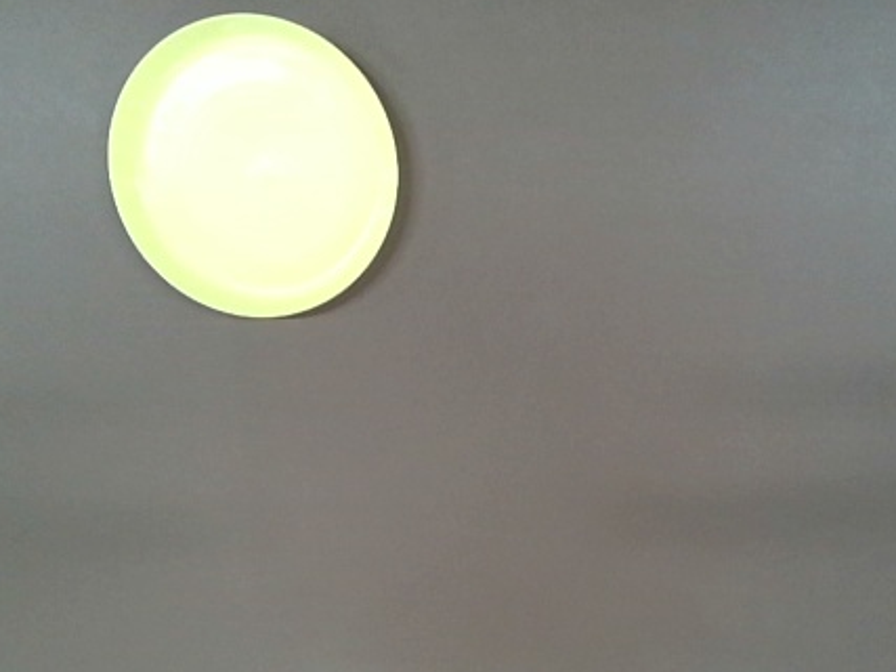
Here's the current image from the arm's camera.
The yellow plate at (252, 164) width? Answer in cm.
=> approx. 18.4 centimeters
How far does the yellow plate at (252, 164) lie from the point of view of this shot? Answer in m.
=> approx. 0.528 meters
